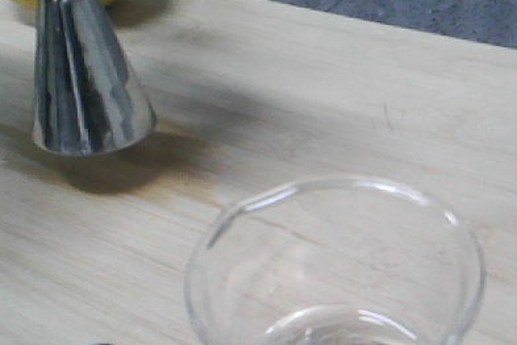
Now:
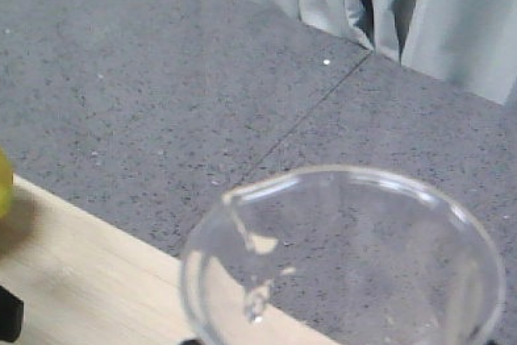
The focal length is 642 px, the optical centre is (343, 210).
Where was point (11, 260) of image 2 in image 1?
[147, 24]
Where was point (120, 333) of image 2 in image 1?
[269, 62]
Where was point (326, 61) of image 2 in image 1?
out of view
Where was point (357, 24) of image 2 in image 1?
out of view
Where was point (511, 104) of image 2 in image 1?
out of view
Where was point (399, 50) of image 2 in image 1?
out of view
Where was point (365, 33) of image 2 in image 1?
out of view
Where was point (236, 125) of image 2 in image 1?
out of view
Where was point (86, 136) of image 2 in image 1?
out of view
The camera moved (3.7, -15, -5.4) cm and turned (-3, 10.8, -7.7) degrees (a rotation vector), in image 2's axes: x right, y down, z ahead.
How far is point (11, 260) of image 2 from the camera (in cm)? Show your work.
In image 1: (147, 24)
Lens distortion: small
With the camera's turn undone = (147, 24) rotated by (3, -10.8, 7.7) degrees = (33, -65)
Parallax in y = -65 - 260 = -325 px
Pixels from centre = -65 - 210 = -275 px
Depth = (focal length · move down - pixels from centre · move ahead) / parallax = (642 · (-15) - (-275) · (-5.4)) / (-325) = (-9630 - 1485) / (-325) = -11115 / (-325) = 34.2 cm
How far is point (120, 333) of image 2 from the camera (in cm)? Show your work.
In image 1: (269, 62)
Lens distortion: small
With the camera's turn undone = (269, 62) rotated by (3, -10.8, 7.7) degrees = (165, 2)
Parallax in y = 2 - 333 = -331 px
Pixels from centre = 2 - 210 = -208 px
Depth = (focal length · move down - pixels from centre · move ahead) / parallax = (642 · (-15) - (-208) · (-5.4)) / (-331) = (-9630 - 1123.2) / (-331) = -10753.2 / (-331) = 32.5 cm
